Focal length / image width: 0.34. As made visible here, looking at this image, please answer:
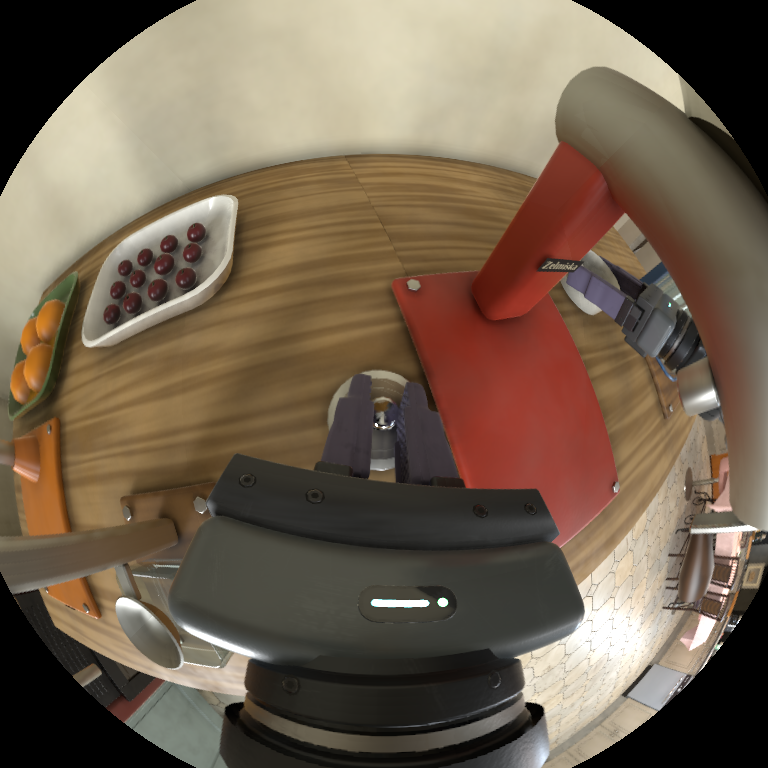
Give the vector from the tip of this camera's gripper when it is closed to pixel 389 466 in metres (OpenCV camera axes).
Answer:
(0.003, 0.044, 0.005)

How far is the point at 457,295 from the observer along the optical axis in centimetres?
20.0

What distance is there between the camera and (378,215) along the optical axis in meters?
0.24

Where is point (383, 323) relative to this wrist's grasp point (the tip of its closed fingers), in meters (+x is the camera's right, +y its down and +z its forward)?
(-0.001, -0.056, 0.043)

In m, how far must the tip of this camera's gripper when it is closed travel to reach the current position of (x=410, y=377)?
0.04

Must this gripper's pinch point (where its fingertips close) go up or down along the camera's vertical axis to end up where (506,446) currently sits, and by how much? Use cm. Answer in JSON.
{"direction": "down", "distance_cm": 3.6}

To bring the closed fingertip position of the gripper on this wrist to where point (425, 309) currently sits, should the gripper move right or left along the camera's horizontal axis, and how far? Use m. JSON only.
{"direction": "right", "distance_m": 0.032}

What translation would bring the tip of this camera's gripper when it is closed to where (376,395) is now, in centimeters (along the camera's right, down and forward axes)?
(-0.5, -0.1, 1.5)

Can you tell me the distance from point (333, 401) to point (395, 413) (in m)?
0.04

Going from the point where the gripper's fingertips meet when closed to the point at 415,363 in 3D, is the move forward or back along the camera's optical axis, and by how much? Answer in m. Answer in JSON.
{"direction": "forward", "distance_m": 0.036}

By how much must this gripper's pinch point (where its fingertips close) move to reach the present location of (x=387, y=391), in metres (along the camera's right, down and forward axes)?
(0.002, -0.004, 0.017)

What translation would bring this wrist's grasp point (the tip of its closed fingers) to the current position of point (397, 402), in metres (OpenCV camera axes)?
(0.009, 0.003, 0.016)

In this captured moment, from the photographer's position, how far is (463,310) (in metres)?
0.20

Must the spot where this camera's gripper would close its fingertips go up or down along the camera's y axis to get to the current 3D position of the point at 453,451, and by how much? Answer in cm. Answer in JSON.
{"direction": "down", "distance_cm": 3.7}

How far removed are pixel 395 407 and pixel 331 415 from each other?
4.4 cm

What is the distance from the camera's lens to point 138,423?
143 mm

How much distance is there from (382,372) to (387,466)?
0.208 ft

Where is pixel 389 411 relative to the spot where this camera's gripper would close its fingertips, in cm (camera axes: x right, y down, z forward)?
(0.3, 0.7, -0.6)

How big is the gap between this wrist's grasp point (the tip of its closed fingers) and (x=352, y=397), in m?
0.04

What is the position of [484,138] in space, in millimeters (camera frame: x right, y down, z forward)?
(177, -433, 282)
